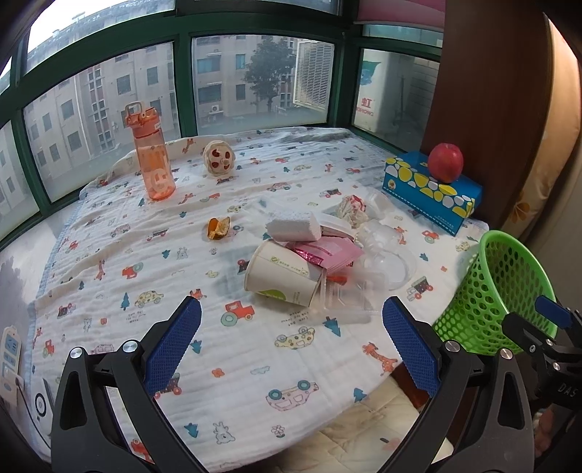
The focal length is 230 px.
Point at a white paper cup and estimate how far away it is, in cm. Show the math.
Position in the image: (277, 273)
Edge pixels: (249, 262), (317, 288)
Apparent size = sqrt((317 - 249)^2 + (288 - 262)^2) = 73 px
Real size: about 8.5 cm
Distance from the camera = focal length * real size / apparent size = 230 * 8.5 / 73 = 26.8 cm
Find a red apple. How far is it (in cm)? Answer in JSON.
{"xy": [445, 158], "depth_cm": 35.5}
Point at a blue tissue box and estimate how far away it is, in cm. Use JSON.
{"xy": [447, 204], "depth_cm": 37.2}
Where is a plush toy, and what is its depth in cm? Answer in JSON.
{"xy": [219, 155], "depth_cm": 49.6}
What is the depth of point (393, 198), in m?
0.493
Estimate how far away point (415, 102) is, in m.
0.980
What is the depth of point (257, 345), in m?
0.241
